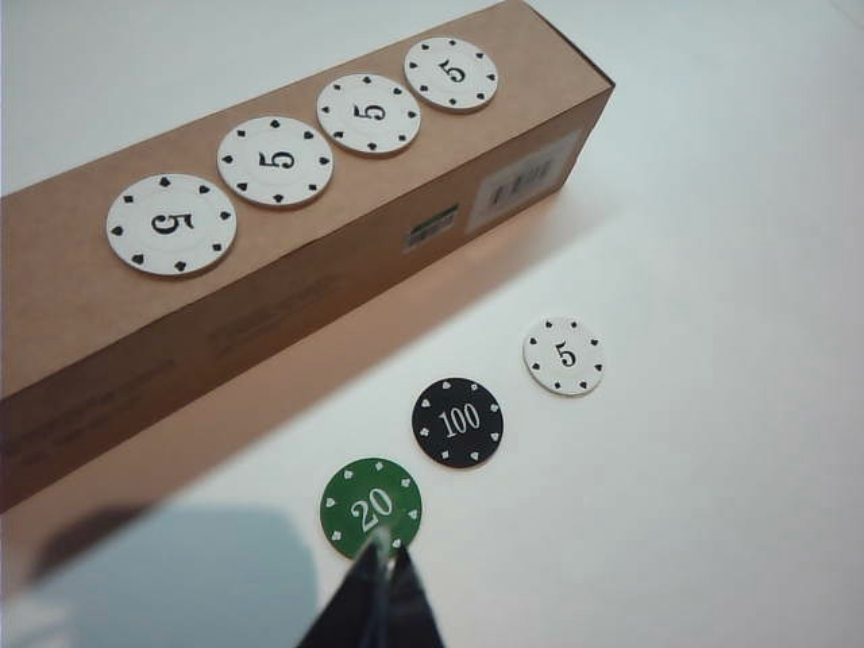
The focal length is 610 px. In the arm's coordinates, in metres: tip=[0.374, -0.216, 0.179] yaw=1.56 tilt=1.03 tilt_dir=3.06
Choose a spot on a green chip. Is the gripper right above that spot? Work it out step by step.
Green chip: at (373, 493)
Where the gripper would land: (365, 632)
Error right in the picture ~ -0.001 m
Error up in the picture ~ 0.048 m
Picture right, in the arm's axes = (cos(yaw), sin(yaw)) = (cos(1.56), sin(1.56)) = (0.011, 1.000)
Picture up, in the arm's axes = (-sin(yaw), cos(yaw)) = (-1.000, 0.011)
Move = error right * picture right + error up * picture up = -0.001 * (0.011, 1.000) + 0.048 * (-1.000, 0.011) = (-0.048, 0.000) m
Goal = tip + move = (0.374, -0.216) + (-0.048, 0.000) = (0.326, -0.216) m
Length of the move = sqrt((-0.048)**2 + 0.000**2) = 0.048 m
Lined up (within 0.02 m)? 0.048 >= 0.02, so no
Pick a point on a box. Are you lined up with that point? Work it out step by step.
Box: at (112, 344)
Where the gripper would land: (365, 632)
Error right in the picture ~ -0.080 m
Error up in the picture ~ 0.069 m
Picture right, in the arm's axes = (cos(yaw), sin(yaw)) = (cos(1.56), sin(1.56)) = (0.011, 1.000)
Picture up, in the arm's axes = (-sin(yaw), cos(yaw)) = (-1.000, 0.011)
Move = error right * picture right + error up * picture up = -0.080 * (0.011, 1.000) + 0.069 * (-1.000, 0.011) = (-0.070, -0.079) m
Goal = tip + move = (0.374, -0.216) + (-0.070, -0.079) = (0.304, -0.295) m
Length of the move = sqrt((-0.070)**2 + (-0.079)**2) = 0.106 m
Lined up (within 0.02 m)? 0.106 >= 0.02, so no
